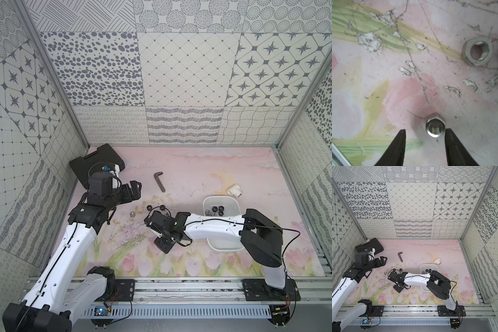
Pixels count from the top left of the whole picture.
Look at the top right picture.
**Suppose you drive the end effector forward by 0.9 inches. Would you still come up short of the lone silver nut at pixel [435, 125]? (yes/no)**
No

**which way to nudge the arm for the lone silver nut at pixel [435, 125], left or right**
Right

